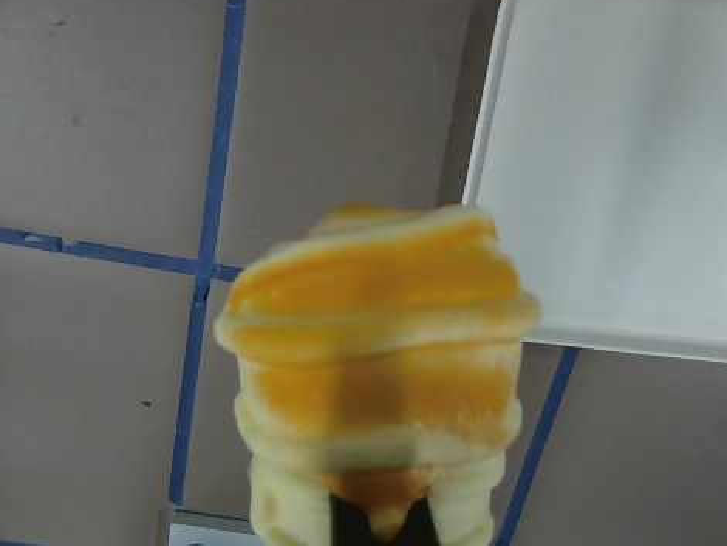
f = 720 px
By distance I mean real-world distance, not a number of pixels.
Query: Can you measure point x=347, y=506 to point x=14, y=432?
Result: My estimate is 40.8cm.
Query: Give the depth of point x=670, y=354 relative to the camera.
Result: It's roughly 46.2cm from the lens.
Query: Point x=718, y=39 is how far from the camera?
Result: Depth: 39.5cm.
